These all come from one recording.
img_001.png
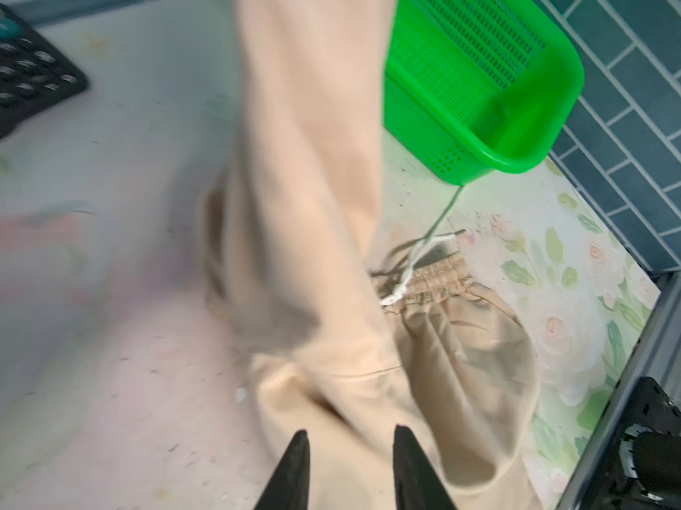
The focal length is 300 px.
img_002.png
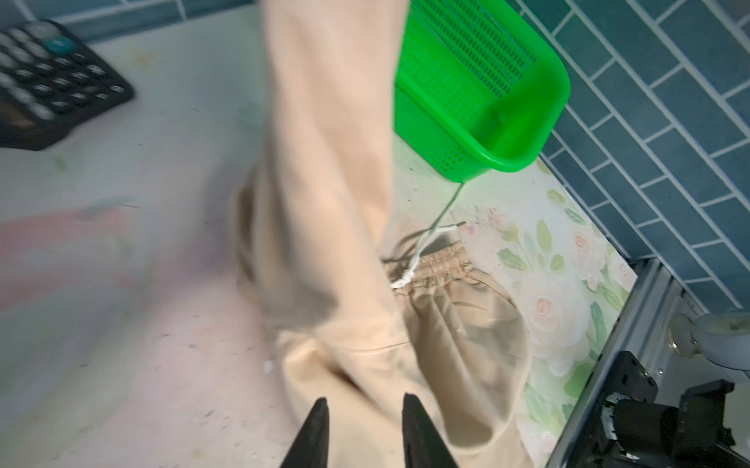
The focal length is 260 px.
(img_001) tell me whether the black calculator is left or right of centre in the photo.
left
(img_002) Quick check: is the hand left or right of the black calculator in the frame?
right
